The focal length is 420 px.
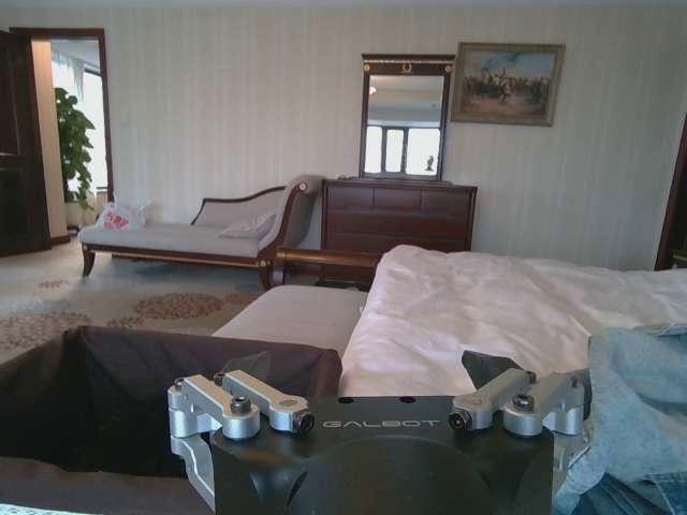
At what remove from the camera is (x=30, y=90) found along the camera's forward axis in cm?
390.2

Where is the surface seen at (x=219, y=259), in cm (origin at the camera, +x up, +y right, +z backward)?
(2.8, -94.6, -320.0)

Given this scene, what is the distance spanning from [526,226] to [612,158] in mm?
834

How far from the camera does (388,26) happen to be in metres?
3.390

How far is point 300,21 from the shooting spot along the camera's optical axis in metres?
3.472

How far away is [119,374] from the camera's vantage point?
25.63 inches

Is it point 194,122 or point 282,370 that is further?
point 194,122

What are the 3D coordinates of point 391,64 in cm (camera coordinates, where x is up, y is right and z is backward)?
(159.5, 37.4, -339.5)

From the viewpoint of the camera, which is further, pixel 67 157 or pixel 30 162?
pixel 67 157

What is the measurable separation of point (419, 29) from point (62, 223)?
4084mm

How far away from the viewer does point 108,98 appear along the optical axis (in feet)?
12.524

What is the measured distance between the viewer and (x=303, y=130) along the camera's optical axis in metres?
3.644

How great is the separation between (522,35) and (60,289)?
3.947 m

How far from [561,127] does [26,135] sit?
4731 mm

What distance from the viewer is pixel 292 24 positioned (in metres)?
3.481

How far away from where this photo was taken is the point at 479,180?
11.592 feet

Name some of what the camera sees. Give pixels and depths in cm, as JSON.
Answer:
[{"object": "jacket", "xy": [639, 408], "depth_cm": 32.3}]
